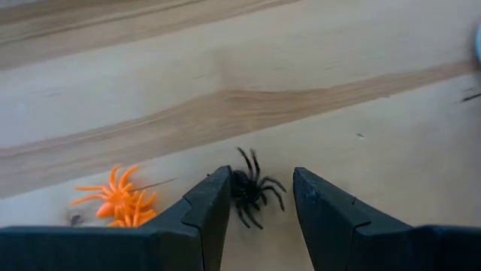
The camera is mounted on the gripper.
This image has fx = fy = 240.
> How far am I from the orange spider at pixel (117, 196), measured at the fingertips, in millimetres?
63 millimetres.
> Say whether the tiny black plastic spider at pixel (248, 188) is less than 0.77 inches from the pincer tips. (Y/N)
Y.
